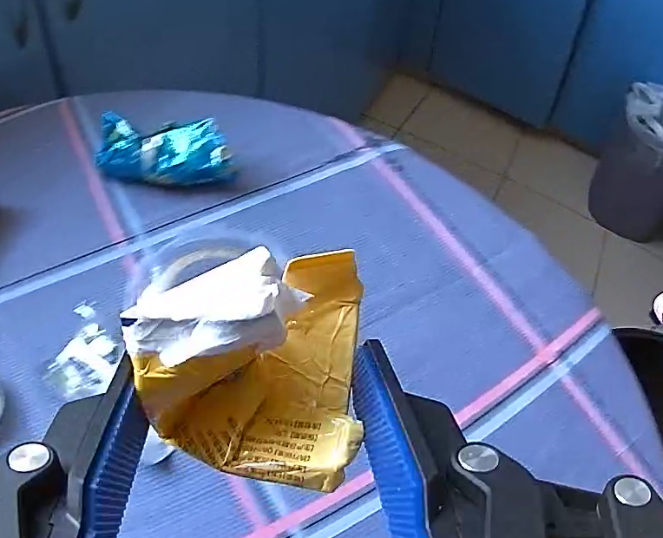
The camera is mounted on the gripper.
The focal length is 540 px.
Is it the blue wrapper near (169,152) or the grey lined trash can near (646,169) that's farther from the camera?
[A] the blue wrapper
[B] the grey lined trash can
[B]
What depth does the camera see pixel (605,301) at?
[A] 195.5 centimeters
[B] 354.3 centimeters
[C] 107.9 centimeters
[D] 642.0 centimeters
[C]
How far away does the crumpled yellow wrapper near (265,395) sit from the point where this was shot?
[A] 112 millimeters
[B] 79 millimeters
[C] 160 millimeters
[A]
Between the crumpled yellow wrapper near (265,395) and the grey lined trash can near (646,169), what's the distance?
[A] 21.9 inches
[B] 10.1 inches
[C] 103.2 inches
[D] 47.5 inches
[D]
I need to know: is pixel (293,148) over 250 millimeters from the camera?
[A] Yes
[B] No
[A]
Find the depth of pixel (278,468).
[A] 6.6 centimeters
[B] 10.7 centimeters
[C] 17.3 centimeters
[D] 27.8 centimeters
[B]
